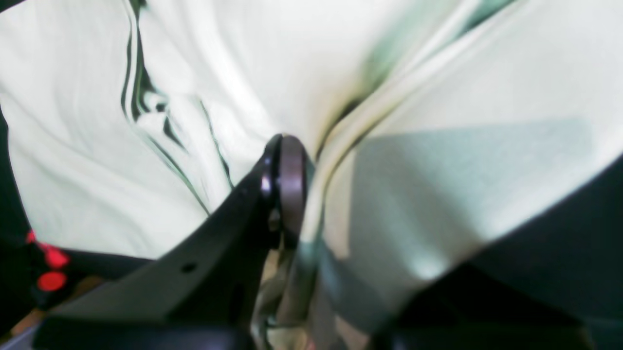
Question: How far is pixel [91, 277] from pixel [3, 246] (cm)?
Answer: 12.8 centimeters

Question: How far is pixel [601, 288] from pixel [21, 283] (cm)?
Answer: 48.8 centimeters

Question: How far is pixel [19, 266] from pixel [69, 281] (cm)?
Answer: 6.0 centimeters

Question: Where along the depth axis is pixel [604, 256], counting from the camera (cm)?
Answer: 14.4 centimeters

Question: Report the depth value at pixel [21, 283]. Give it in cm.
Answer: 27.3 centimeters

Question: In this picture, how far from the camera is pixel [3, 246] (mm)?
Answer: 296 millimeters

